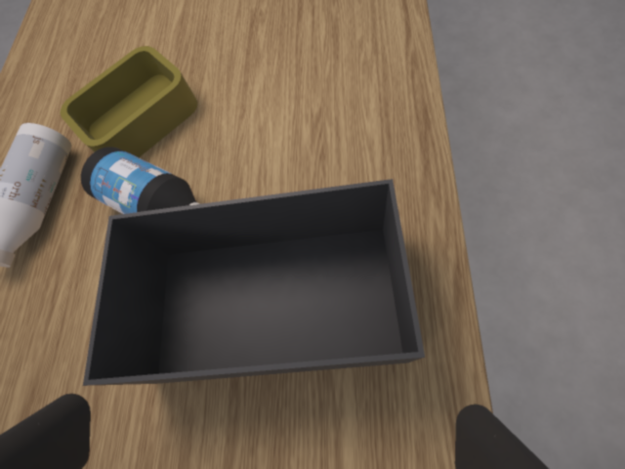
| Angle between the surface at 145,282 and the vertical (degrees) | 0 |
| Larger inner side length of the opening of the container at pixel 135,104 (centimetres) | 12.1 |
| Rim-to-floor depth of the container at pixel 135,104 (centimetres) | 3.8 |
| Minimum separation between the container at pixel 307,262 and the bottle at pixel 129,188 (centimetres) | 0.5 |
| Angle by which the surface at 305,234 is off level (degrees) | 89 |
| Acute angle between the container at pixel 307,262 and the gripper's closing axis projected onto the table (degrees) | 6 |
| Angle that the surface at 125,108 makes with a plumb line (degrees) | 90 |
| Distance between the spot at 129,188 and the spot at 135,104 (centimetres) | 17.4 |
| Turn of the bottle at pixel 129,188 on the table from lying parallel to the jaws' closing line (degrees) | 27 |
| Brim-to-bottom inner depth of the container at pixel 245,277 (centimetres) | 9.3 |
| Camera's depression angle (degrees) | 67 |
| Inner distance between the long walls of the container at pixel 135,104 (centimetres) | 7.8 |
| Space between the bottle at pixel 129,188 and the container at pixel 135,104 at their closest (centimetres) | 1.2 |
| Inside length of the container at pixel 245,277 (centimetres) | 22.8 |
